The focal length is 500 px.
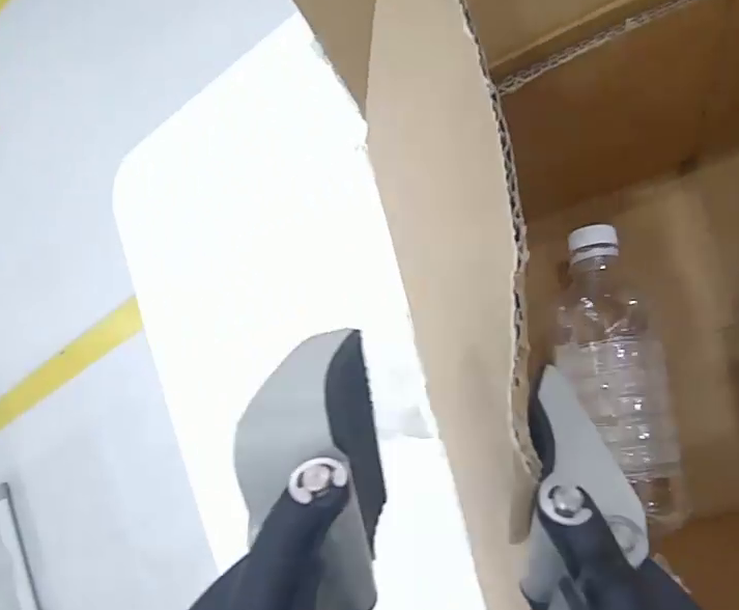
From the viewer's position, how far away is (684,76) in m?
0.220

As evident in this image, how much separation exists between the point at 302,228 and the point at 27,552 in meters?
1.734

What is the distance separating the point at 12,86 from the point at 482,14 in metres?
2.186

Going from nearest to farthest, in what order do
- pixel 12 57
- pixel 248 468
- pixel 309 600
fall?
pixel 309 600 < pixel 248 468 < pixel 12 57

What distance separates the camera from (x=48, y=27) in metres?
1.826

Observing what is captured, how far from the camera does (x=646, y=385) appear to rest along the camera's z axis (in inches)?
10.03

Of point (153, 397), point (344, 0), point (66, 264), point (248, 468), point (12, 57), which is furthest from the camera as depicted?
point (12, 57)

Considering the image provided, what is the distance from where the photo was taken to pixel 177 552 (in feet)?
4.147

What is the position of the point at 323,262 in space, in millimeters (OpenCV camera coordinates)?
(-37, -34, 437)

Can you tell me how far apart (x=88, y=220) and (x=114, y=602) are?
1.096 m

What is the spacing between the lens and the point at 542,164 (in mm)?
271

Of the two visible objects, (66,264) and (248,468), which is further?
(66,264)

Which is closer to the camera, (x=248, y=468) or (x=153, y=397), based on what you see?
(x=248, y=468)

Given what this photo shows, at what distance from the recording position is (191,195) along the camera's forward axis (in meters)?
0.522

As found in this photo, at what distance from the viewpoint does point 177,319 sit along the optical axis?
510mm

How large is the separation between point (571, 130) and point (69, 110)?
6.058ft

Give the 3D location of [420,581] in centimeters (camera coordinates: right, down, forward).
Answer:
(3.7, 21.1, 35.3)

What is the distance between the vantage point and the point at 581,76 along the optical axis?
21.0 centimetres

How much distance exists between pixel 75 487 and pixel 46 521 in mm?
189

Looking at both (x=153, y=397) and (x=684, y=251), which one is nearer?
(x=684, y=251)

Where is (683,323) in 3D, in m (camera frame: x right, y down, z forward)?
(0.200, 0.009, 0.292)

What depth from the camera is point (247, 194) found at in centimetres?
48.9

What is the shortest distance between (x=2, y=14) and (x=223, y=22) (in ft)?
3.667
